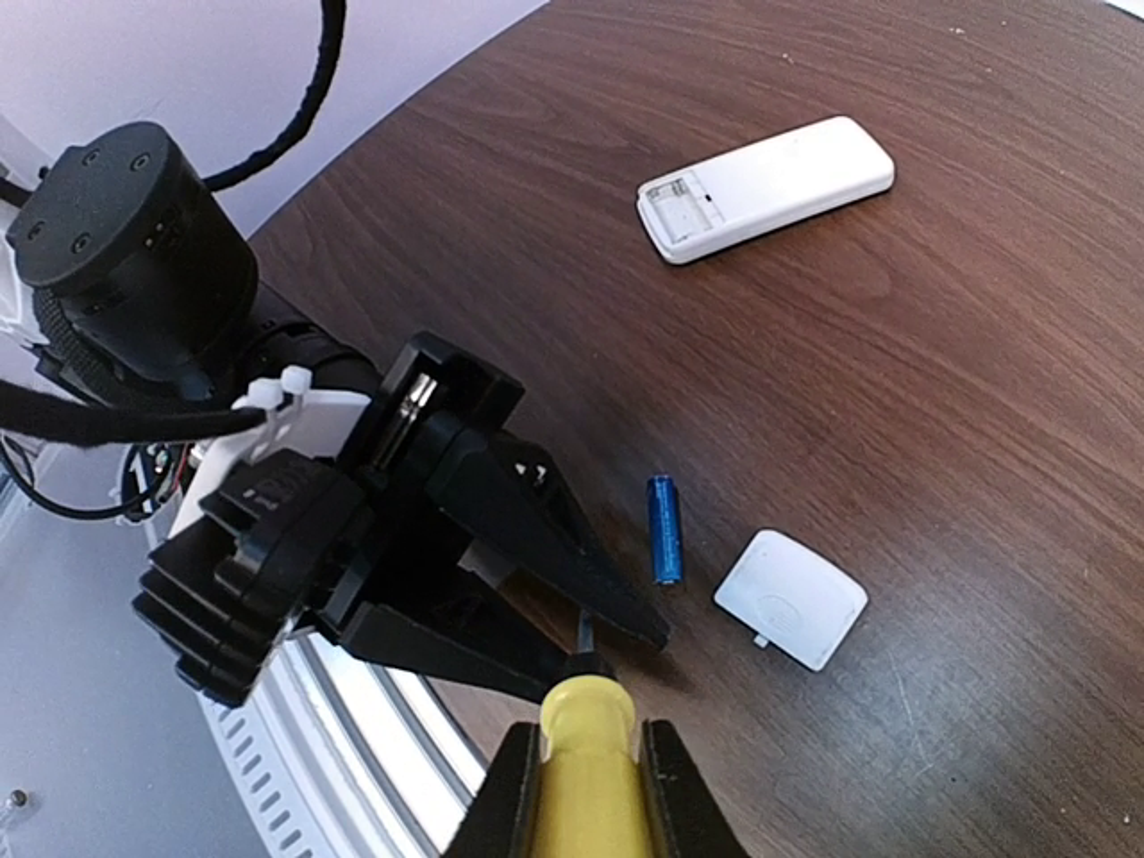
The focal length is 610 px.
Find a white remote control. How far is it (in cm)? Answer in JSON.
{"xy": [757, 188], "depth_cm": 27.8}
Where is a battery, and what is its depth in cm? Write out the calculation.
Location: (662, 487)
Endpoints: (661, 475), (668, 584)
Apparent size = √((668 - 661)² + (584 - 475)²) = 109 px
True size ≈ 4.3 cm
Distance from the camera = focal length · true size / apparent size = 610 · 4.3 / 109 = 24.1 cm
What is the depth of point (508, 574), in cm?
24.7
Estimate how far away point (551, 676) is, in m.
0.17
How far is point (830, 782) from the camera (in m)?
0.17
